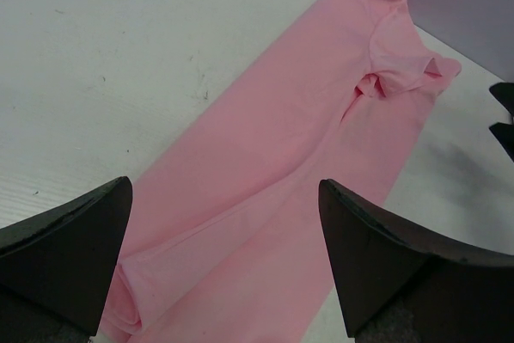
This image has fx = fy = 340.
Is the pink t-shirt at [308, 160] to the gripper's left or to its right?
It's right for the pink t-shirt at [308, 160].
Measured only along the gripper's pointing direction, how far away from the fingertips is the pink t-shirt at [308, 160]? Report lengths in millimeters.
The pink t-shirt at [308, 160]: 141 mm.
